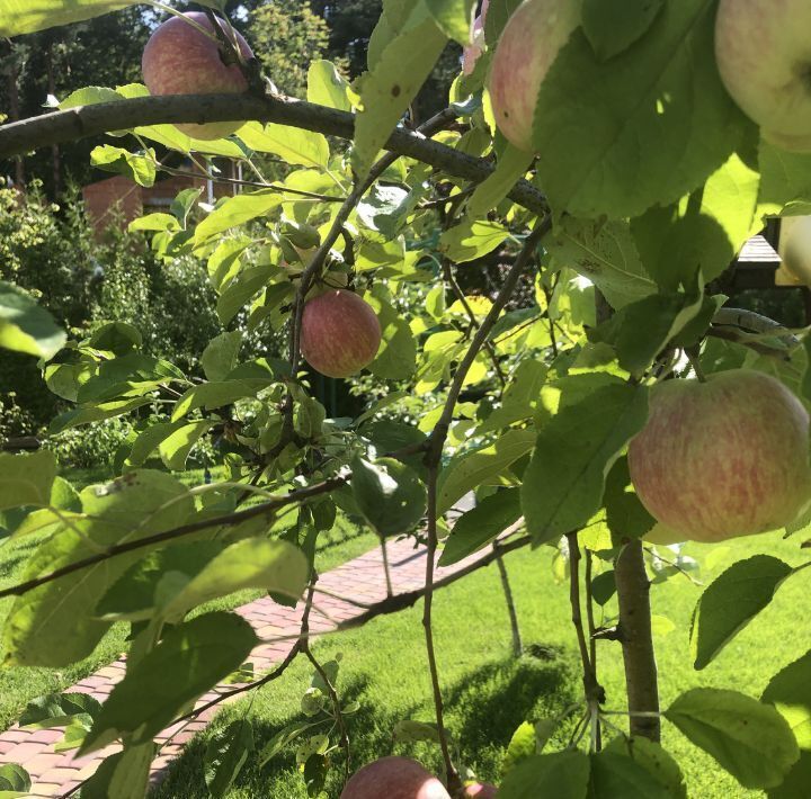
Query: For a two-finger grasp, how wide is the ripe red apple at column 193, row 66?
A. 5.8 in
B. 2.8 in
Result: B
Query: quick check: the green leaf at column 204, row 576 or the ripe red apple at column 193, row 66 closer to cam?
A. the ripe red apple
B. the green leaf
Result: B
